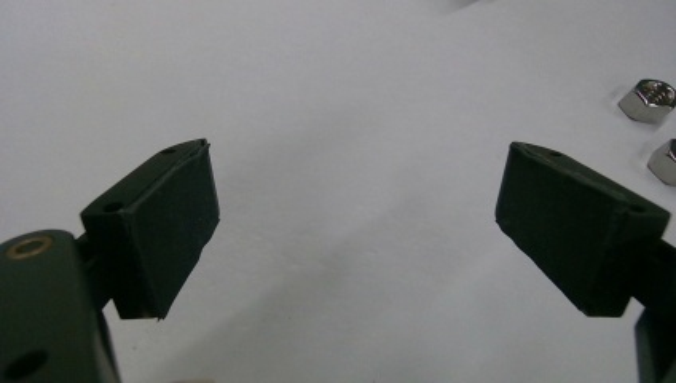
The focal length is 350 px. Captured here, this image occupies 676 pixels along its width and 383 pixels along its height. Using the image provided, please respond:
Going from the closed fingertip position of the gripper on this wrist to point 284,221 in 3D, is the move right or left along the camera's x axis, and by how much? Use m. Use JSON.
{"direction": "left", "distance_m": 0.029}

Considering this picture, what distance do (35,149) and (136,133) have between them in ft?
0.160

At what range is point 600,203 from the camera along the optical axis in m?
0.068

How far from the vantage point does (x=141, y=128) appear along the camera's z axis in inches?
7.15

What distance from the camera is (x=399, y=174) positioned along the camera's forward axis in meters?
0.170

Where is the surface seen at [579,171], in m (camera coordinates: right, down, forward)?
(0.053, -0.004, 0.076)

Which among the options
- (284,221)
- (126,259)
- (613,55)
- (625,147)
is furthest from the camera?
(613,55)

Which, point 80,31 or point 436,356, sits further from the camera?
point 80,31

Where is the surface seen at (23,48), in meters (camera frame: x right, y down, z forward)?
(-0.193, -0.088, 0.211)

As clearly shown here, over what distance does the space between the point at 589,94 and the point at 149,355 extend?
0.256 metres

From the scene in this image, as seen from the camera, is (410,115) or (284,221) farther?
(410,115)

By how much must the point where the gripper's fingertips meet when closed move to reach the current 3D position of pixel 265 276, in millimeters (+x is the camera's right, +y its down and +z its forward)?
(-35, 40, 36)

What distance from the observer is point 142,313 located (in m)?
0.072

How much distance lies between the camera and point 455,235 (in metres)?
0.154

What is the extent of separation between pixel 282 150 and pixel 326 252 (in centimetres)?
5.9

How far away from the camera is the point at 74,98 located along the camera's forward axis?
0.191 m

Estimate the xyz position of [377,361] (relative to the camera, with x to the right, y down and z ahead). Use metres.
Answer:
(0.014, 0.063, 0.128)

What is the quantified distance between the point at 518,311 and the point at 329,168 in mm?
103

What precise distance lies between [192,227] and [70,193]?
11.7cm

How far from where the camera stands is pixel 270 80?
20.1 centimetres

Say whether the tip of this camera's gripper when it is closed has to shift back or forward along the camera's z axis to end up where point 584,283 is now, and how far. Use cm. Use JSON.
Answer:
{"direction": "back", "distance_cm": 3.5}

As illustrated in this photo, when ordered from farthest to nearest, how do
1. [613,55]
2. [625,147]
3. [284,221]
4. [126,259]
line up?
[613,55], [625,147], [284,221], [126,259]

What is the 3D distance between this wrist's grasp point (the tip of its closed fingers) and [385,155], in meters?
0.071

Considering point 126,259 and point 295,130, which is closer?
point 126,259

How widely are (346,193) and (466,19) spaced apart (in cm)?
15.9

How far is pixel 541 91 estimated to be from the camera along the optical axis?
0.200 m

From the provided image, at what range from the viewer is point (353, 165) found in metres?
0.172
